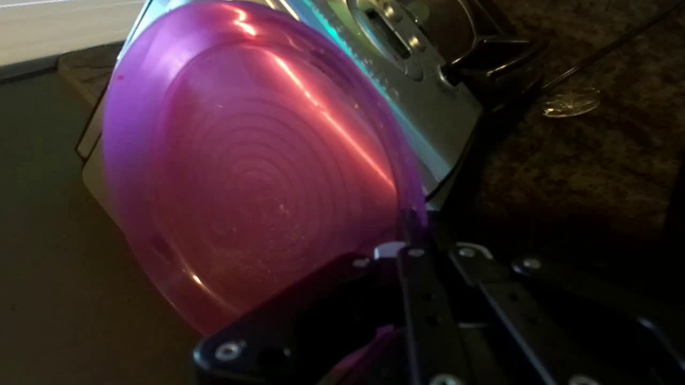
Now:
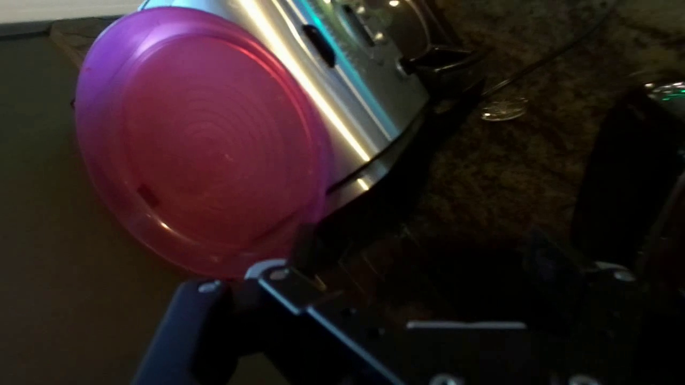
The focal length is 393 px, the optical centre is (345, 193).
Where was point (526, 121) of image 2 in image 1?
[600, 114]
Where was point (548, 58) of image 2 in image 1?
[626, 37]
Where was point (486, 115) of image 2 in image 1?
[548, 111]
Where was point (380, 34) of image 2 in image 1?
[415, 39]
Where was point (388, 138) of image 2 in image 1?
[434, 176]
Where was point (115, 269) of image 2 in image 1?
[128, 336]
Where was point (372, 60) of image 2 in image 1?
[406, 76]
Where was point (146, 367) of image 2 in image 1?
on the gripper
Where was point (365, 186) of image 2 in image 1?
moved
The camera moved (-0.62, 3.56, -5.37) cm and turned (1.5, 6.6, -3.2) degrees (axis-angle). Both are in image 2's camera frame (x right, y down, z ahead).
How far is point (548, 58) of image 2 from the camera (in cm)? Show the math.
Same point in image 1: (626, 37)
Lens distortion: small
Corrected for the turn = (626, 37) rotated by (-1.5, -6.6, 3.2) degrees = (568, 73)
Disparity in x = 568 − 548 = 20 px
Pixels from centre = 568 − 345 = 223 px
Depth = (focal length × move right − pixels from centre × move ahead) / disparity = (393 × (-0.62) − 223 × (-5.37)) / 20 = (-243.66 − (-1197.51)) / 20 = 953.85 / 20 = 47.7 cm
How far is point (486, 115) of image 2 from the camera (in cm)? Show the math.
Same point in image 1: (548, 111)
Lens distortion: small
Corrected for the turn = (548, 111) rotated by (-1.5, -6.6, 3.2) degrees = (497, 135)
Disparity in y = 135 − 115 = 20 px
Pixels from centre = 135 − 193 = -58 px
Depth = (focal length × move down − pixels from centre × move ahead) / disparity = (393 × 3.56 − (-58) × (-5.37)) / 20 = (1399.08 − 311.46) / 20 = 1087.62 / 20 = 54.4 cm
